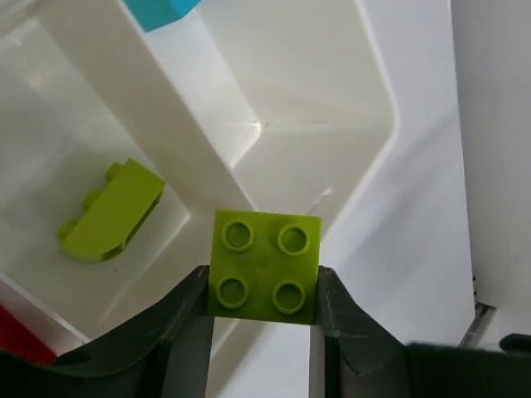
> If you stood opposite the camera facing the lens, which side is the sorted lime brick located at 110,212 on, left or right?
right
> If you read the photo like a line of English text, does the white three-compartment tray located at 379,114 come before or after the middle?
after
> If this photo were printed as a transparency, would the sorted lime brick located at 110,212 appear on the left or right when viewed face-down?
right
